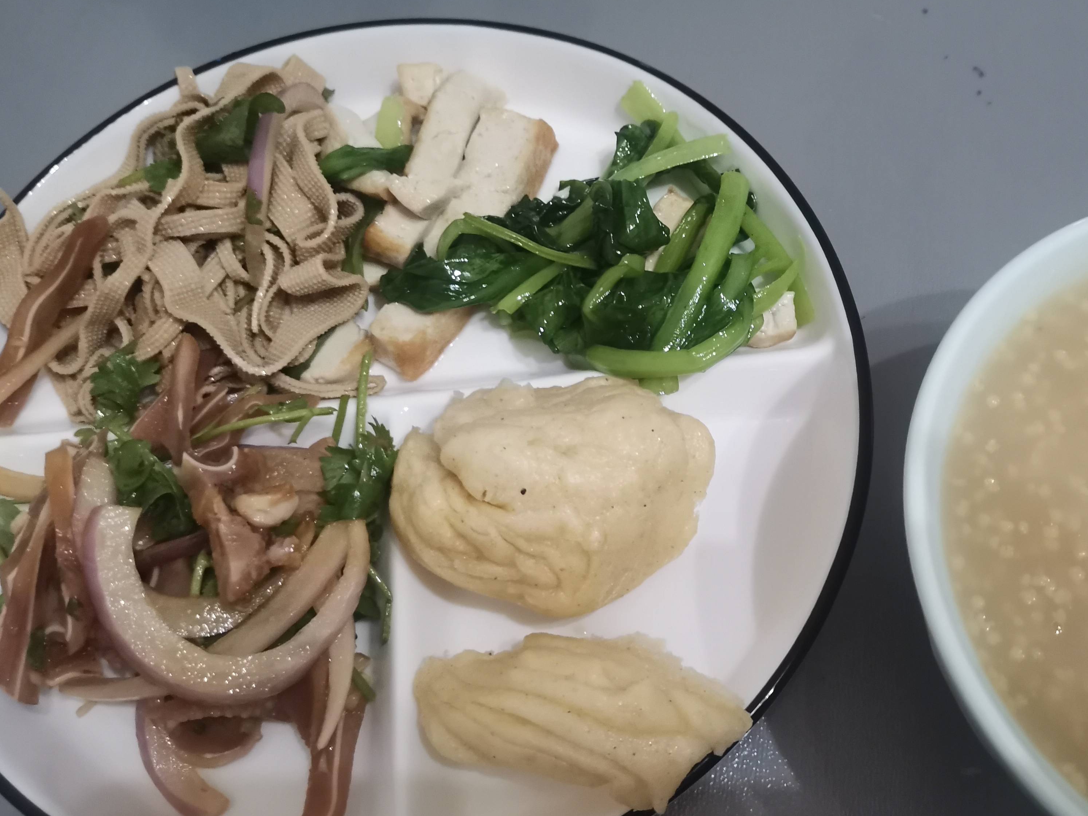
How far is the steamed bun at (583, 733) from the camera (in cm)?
24.5
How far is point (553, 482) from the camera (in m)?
0.247
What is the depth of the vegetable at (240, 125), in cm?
30.1
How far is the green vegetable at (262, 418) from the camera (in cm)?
27.3
